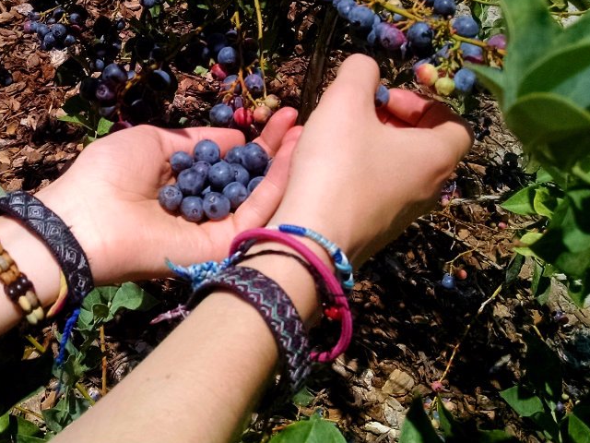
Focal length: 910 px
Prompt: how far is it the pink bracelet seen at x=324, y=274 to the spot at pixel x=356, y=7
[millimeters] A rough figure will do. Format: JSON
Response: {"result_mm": 139}

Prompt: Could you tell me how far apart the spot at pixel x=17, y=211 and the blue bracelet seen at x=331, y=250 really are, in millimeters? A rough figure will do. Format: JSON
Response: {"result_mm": 180}

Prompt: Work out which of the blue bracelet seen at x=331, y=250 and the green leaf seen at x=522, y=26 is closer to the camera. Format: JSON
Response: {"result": "green leaf"}

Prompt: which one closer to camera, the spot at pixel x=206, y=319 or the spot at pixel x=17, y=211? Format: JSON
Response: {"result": "spot at pixel x=206, y=319"}

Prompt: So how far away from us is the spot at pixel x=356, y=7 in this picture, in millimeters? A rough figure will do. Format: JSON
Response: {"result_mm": 476}

